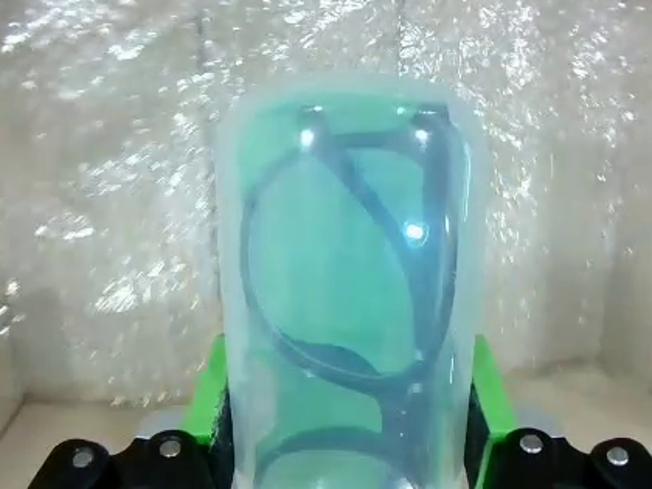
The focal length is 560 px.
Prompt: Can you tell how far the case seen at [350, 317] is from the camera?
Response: Looks like 0.121 m.

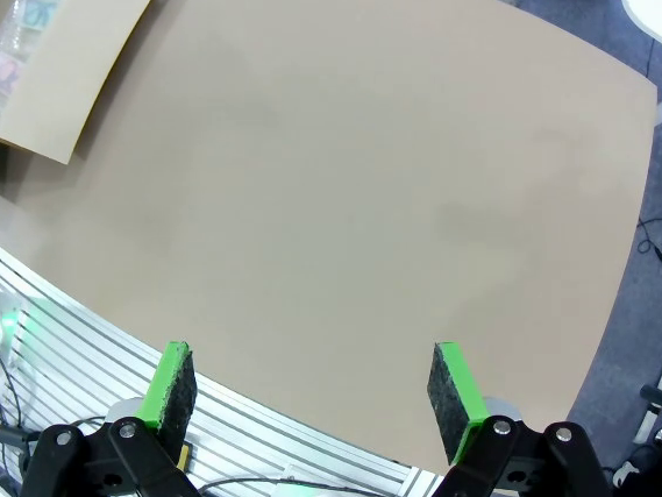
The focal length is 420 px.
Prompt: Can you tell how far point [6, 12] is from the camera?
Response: Looks like 0.547 m.

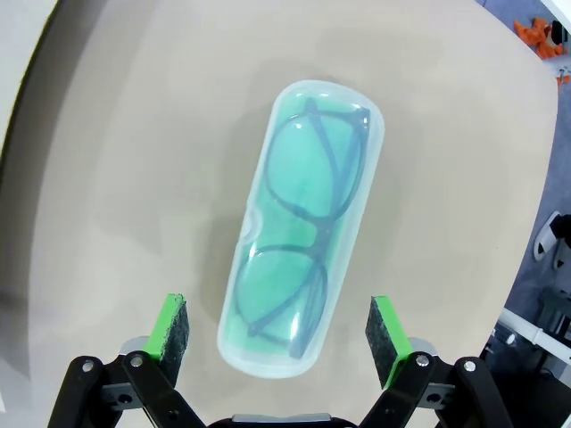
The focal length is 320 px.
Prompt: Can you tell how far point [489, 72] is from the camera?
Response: Looks like 0.194 m.

